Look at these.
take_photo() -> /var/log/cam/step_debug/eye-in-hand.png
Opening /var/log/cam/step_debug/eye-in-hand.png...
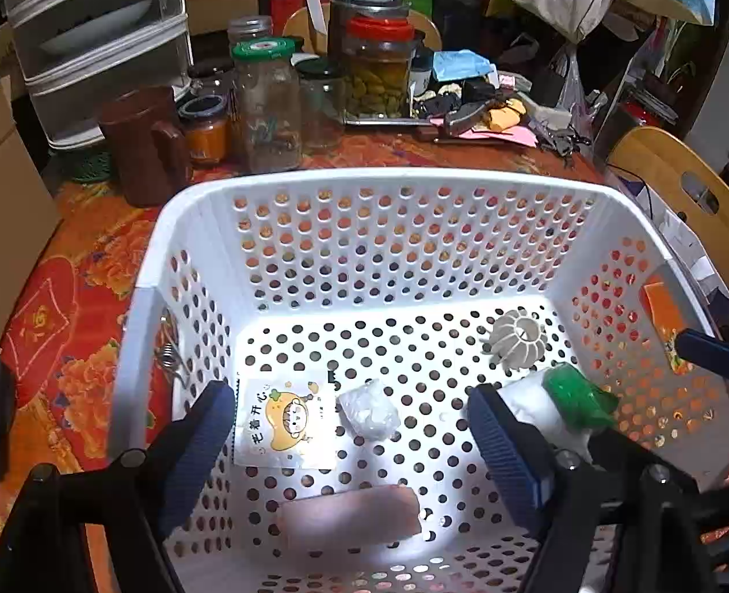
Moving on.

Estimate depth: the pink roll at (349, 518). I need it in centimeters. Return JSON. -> {"estimate_cm": 17}
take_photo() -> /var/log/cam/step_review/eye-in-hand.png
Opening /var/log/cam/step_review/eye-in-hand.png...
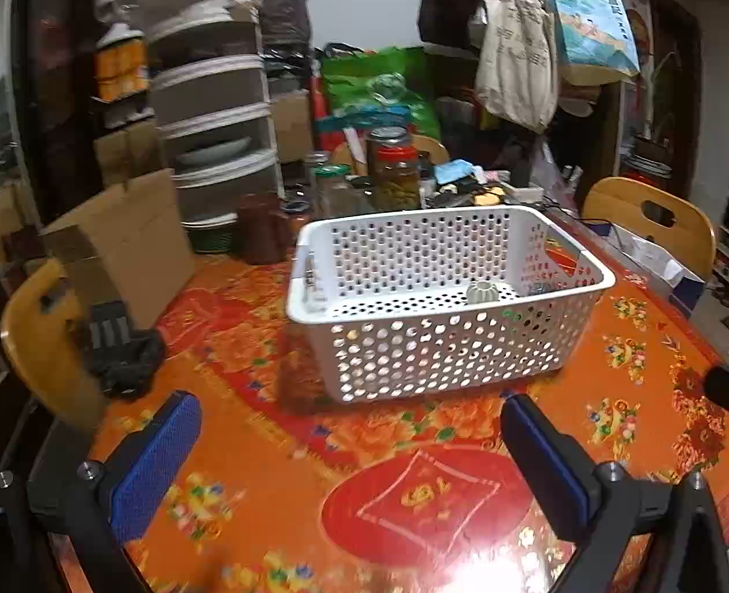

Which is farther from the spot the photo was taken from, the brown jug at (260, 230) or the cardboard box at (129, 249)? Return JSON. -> {"estimate": "brown jug"}
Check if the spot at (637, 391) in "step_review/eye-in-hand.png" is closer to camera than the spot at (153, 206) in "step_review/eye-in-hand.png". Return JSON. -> {"estimate": true}
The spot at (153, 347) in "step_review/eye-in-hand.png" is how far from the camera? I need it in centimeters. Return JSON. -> {"estimate_cm": 39}
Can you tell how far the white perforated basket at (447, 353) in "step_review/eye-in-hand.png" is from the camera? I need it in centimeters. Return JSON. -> {"estimate_cm": 30}
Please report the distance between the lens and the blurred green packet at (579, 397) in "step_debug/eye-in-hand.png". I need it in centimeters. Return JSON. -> {"estimate_cm": 19}
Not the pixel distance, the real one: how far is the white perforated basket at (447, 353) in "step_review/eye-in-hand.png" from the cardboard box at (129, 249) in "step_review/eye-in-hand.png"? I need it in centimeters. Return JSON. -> {"estimate_cm": 43}
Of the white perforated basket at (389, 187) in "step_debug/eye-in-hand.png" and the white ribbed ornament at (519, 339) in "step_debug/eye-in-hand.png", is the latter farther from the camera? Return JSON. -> {"estimate": true}
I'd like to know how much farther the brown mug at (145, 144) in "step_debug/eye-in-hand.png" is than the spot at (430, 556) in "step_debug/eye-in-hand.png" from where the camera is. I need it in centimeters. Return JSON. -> {"estimate_cm": 11}
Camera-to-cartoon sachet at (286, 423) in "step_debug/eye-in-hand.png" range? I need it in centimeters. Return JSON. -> {"estimate_cm": 21}
